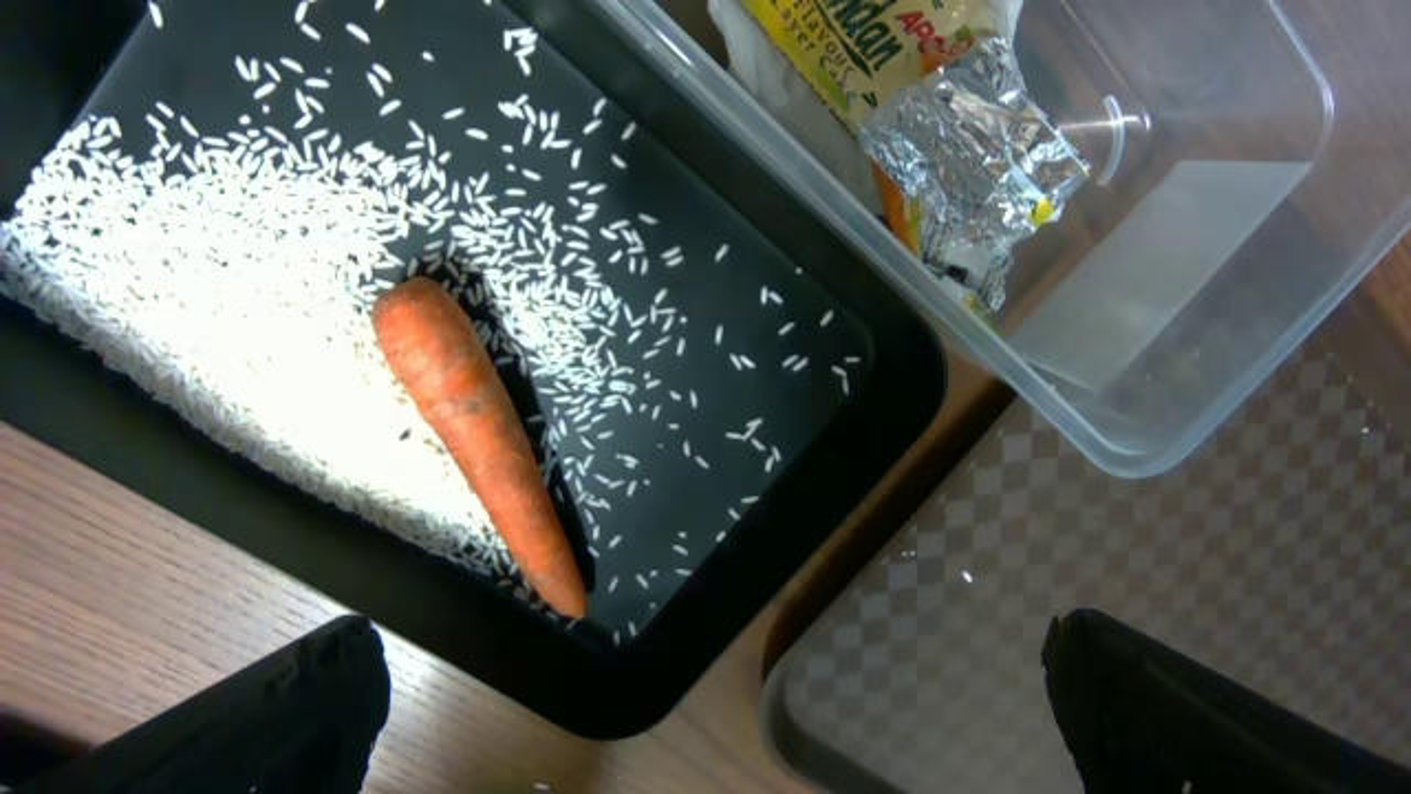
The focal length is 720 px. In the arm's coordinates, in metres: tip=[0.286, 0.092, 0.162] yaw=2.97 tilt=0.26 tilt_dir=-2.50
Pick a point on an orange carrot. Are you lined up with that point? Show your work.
Orange carrot: pixel (428, 342)
Spot straight below the gripper: (624, 367)
Offset right in the image ≈ -0.061 m
Offset up in the image ≈ 0.016 m
Image right, in the arm's axes = (cos(yaw), sin(yaw)) = (cos(2.97), sin(2.97)) = (-0.985, 0.171)
Image up, in the arm's axes = (-sin(yaw), cos(yaw)) = (-0.171, -0.985)
Move = offset right · image right + offset up · image up = -0.061 · (-0.985, 0.171) + 0.016 · (-0.171, -0.985) = (0.057, -0.026) m
New position = tip + move = (0.286, 0.092) + (0.057, -0.026) = (0.343, 0.066) m
Length of the move = √(0.057² + (-0.026)²) = 0.063 m
Lined up (within 0.02 m)? 0.063 ≥ 0.02, so no
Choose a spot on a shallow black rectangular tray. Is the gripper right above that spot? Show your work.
Shallow black rectangular tray: pixel (605, 687)
Spot straight below the gripper: (624, 367)
Offset right in the image ≈ -0.011 m
Offset up in the image ≈ -0.128 m
Image right, in the arm's axes = (cos(yaw), sin(yaw)) = (cos(2.97), sin(2.97)) = (-0.985, 0.171)
Image up, in the arm's axes = (-sin(yaw), cos(yaw)) = (-0.171, -0.985)
Move = offset right · image right + offset up · image up = -0.011 · (-0.985, 0.171) + (-0.128) · (-0.171, -0.985) = (0.033, 0.124) m
New position = tip + move = (0.286, 0.092) + (0.033, 0.124) = (0.319, 0.216) m
Length of the move = √(0.033² + 0.124²) = 0.128 m
Lined up (within 0.02 m)? 0.128 ≥ 0.02, so no
